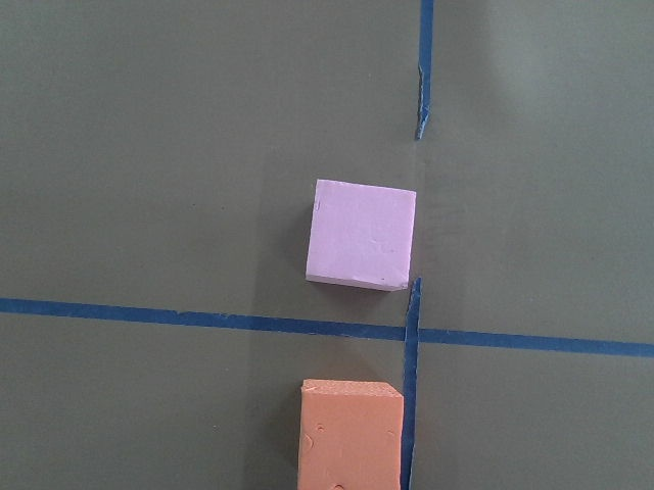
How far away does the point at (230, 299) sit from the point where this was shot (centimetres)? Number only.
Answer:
34.1
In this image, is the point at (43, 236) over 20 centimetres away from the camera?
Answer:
Yes.
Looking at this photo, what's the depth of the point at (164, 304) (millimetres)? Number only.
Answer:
339
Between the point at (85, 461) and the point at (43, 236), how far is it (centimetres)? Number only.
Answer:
16.1
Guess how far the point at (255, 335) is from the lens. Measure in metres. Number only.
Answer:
0.338
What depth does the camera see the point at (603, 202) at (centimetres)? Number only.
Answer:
35.7
